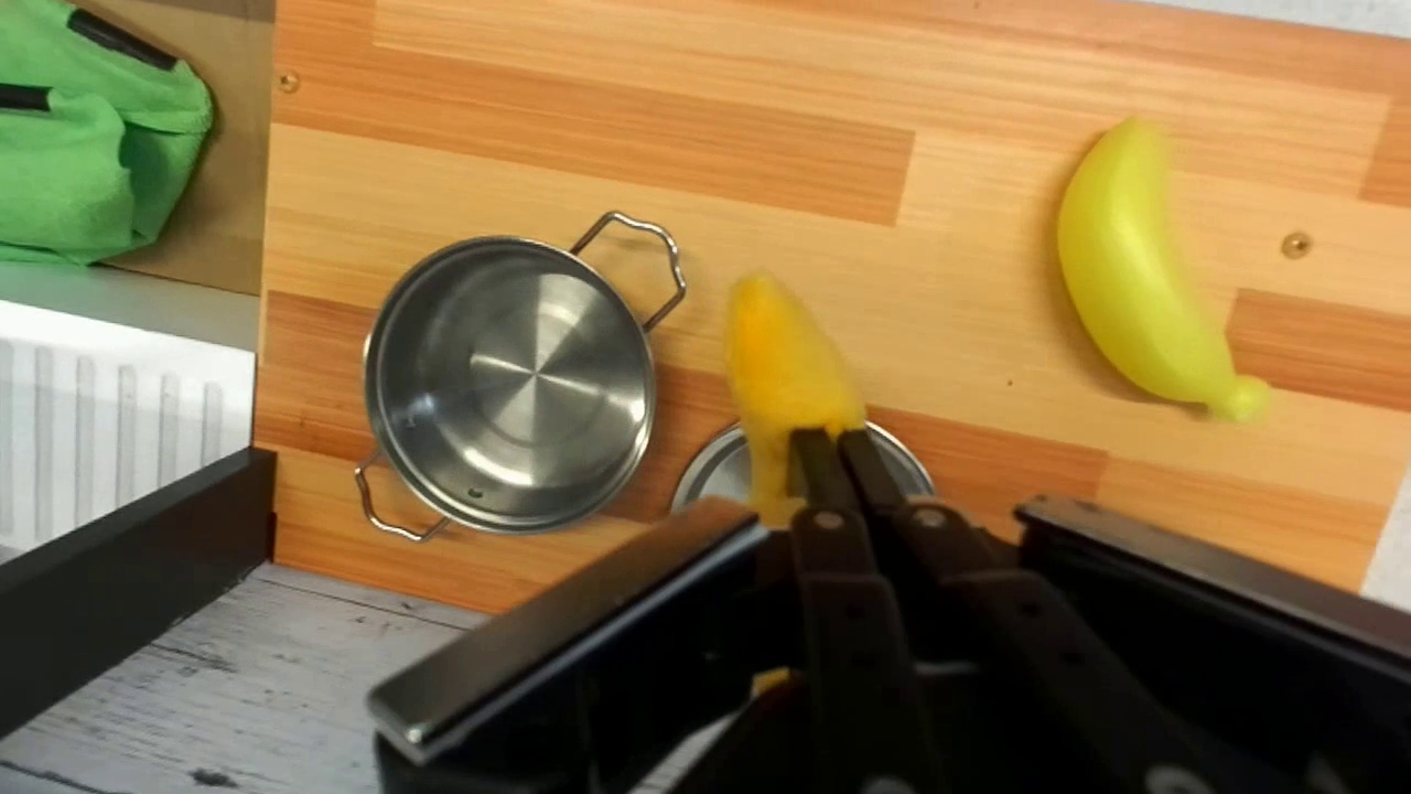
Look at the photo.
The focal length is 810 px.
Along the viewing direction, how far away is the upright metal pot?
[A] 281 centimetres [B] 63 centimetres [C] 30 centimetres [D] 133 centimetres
[C]
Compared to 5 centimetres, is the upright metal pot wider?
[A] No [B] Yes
[B]
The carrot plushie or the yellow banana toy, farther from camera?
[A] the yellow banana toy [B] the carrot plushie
[A]
